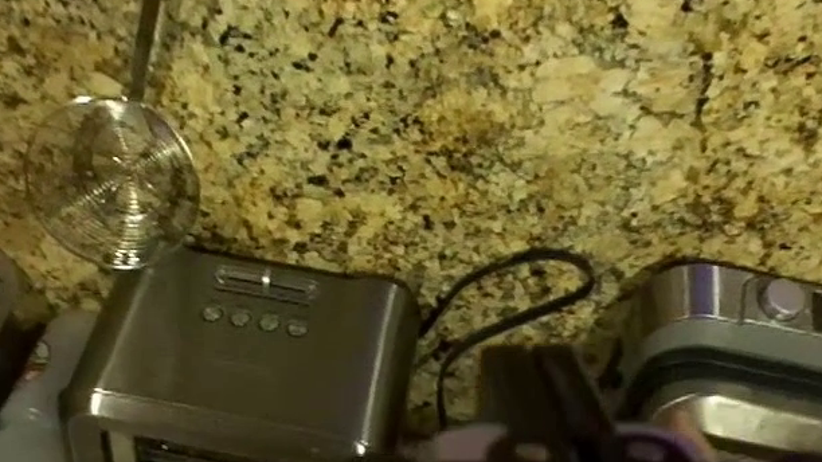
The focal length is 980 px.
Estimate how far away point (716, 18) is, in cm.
65.4
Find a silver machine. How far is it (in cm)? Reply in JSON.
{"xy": [766, 363], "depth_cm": 75.5}
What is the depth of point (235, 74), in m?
0.744
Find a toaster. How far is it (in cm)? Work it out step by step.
Pixel: (241, 379)
Opposite edges: (73, 378), (398, 427)
Size in pixels = sqrt((398 - 73)^2 + (427 - 378)^2) = 329 px
Real size: about 25.6 cm
Depth = focal length * real size / size in pixels = 980 * 25.6 / 329 = 76.3 cm
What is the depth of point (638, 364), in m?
0.788
